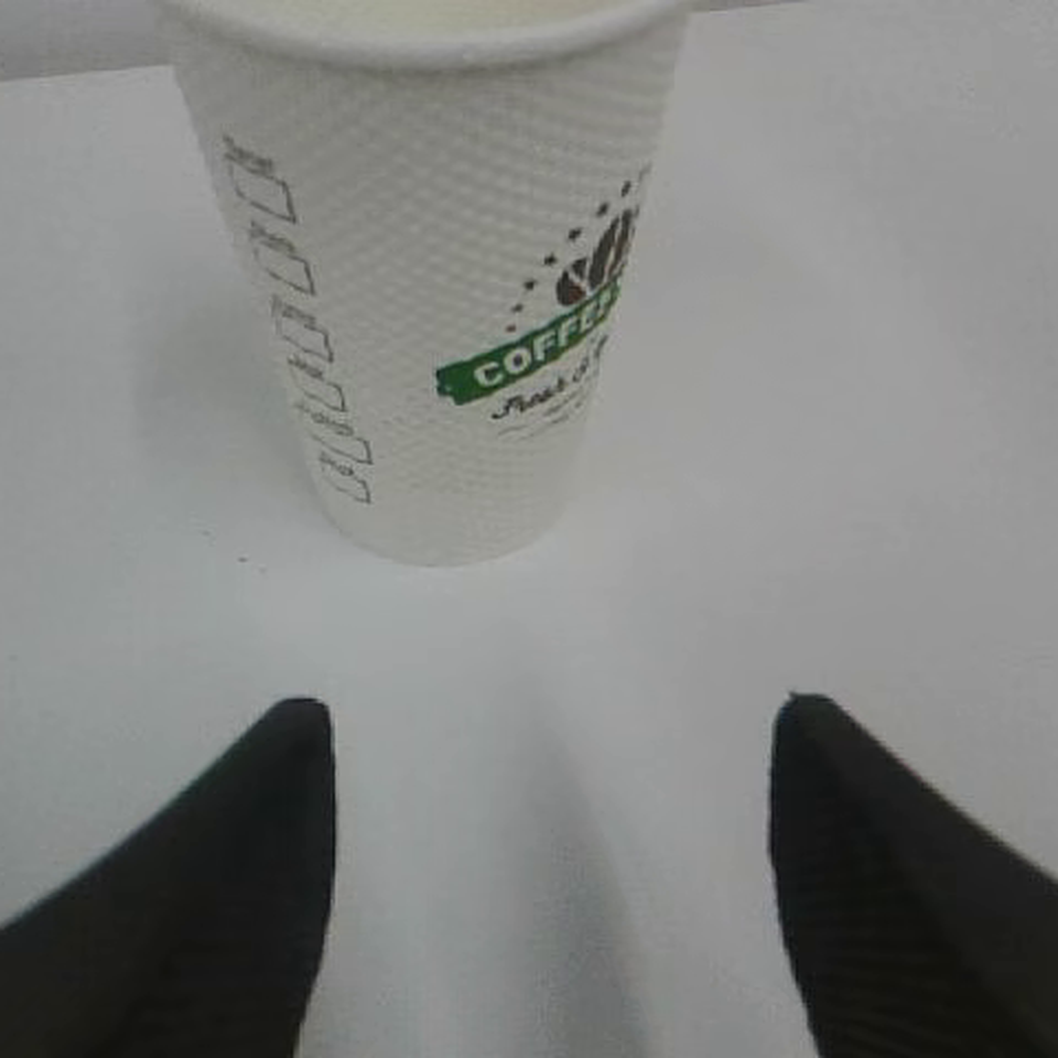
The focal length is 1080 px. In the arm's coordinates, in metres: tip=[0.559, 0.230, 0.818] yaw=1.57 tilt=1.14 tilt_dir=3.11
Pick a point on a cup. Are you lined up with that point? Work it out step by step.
Cup: pixel (430, 265)
Going straight down, the gripper lands at: (522, 999)
Error right in the image: about -0.018 m
Error up in the image: about 0.069 m
Image right, in the arm's axes = (cos(yaw), sin(yaw)) = (cos(1.57), sin(1.57)) = (0.001, 1.000)
Image up, in the arm's axes = (-sin(yaw), cos(yaw)) = (-1.000, 0.001)
Move = error right * image right + error up * image up = -0.018 * (0.001, 1.000) + 0.069 * (-1.000, 0.001) = (-0.069, -0.018) m
Goal = tip + move = (0.559, 0.230) + (-0.069, -0.018) = (0.490, 0.212) m
Distance to move = sqrt((-0.069)^2 + (-0.018)^2) = 0.071 m
Lined up (within 0.02 m)? 0.071 >= 0.02, so no
